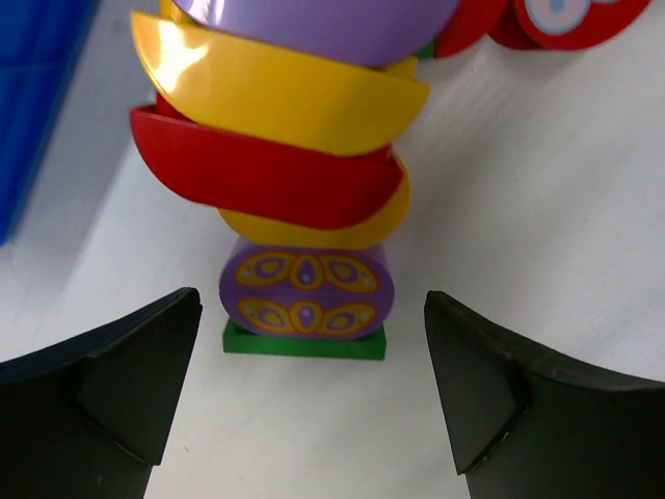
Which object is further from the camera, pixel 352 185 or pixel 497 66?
pixel 497 66

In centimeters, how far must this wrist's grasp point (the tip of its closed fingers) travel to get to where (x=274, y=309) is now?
1.4

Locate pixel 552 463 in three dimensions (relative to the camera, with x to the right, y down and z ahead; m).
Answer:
(0.038, 0.035, 0.067)

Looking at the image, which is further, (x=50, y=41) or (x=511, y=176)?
(x=511, y=176)

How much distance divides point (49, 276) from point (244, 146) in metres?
0.144

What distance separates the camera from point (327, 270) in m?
0.143

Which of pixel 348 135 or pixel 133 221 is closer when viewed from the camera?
pixel 348 135

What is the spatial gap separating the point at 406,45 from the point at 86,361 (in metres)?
0.092

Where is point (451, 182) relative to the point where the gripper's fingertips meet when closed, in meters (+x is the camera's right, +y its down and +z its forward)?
(0.056, -0.045, 0.012)

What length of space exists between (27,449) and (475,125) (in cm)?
15.7

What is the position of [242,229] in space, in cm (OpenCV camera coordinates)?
(-2.7, -0.8, 13.4)

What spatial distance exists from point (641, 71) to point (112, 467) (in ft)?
0.663

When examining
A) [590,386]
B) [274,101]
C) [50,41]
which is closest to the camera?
[590,386]

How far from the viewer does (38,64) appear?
0.128 meters

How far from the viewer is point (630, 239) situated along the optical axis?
0.564 ft

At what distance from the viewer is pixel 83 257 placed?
7.02 inches

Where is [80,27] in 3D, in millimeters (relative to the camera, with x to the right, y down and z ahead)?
(-82, -75, 135)

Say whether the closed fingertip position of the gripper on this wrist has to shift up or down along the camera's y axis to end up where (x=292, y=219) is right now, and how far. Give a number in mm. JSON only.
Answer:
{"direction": "up", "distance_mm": 25}

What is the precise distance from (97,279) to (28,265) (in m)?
0.030

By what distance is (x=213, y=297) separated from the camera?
0.614 ft

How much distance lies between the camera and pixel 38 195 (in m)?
0.165

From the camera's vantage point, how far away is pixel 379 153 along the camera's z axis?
97 mm

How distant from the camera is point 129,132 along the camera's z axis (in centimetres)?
15.4

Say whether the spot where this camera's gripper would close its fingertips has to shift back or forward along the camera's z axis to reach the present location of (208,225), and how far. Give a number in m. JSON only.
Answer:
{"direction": "forward", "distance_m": 0.021}

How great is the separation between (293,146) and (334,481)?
22.6cm

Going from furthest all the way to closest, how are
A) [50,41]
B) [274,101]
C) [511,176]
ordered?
1. [511,176]
2. [50,41]
3. [274,101]

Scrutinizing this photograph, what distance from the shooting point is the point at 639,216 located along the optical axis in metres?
0.167
